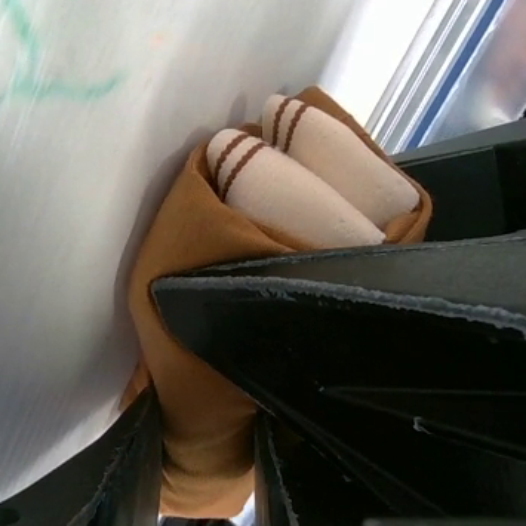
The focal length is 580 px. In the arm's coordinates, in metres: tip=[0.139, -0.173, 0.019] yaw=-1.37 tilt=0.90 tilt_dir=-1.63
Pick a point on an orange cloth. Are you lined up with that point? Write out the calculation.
Orange cloth: pixel (194, 233)
Spot straight below the gripper: (155, 348)
Offset right in the picture ≈ 0.006 m
Offset up in the picture ≈ 0.058 m
Picture right, in the arm's axes = (cos(yaw), sin(yaw)) = (cos(-1.37), sin(-1.37)) = (0.199, -0.980)
Picture up, in the arm's axes = (-sin(yaw), cos(yaw)) = (0.980, 0.199)
Move = offset right × picture right + offset up × picture up = 0.006 × (0.199, -0.980) + 0.058 × (0.980, 0.199) = (0.058, 0.006) m
Goal = tip + move = (0.139, -0.173) + (0.058, 0.006) = (0.197, -0.167) m
Length of the move = √(0.058² + 0.006²) = 0.058 m
Lined up (within 0.02 m)? 0.058 ≥ 0.02, so no
